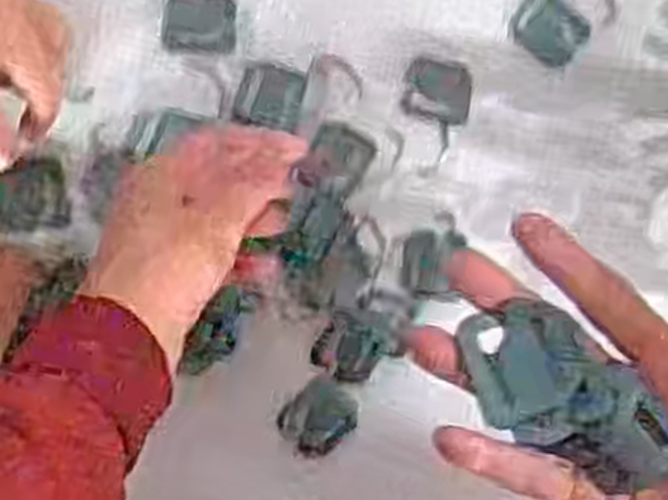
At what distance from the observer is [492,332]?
0.404 m

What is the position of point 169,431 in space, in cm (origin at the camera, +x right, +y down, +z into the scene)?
(-8.7, 9.7, 65.2)

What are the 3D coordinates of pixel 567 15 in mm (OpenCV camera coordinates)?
(134, -134, 678)

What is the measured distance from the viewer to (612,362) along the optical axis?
0.398m

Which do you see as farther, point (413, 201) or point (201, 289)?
point (413, 201)

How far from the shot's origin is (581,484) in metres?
0.402

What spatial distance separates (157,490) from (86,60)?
0.766 ft

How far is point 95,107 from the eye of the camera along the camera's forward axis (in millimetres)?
652

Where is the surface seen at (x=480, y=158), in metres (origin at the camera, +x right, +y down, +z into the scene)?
(0.082, -0.051, 0.672)

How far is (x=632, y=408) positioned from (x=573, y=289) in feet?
0.148

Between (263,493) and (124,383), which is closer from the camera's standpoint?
(124,383)

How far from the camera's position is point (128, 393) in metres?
0.438

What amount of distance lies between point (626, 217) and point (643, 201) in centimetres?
1.3

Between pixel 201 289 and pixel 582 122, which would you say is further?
pixel 582 122

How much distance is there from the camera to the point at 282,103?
0.659m

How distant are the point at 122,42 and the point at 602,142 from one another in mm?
272

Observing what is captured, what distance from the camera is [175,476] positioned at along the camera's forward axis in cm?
65.3

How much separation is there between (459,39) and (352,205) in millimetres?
112

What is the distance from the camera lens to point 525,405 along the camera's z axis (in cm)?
39.8

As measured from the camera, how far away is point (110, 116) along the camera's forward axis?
65.2cm

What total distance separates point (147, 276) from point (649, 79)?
35.1 cm
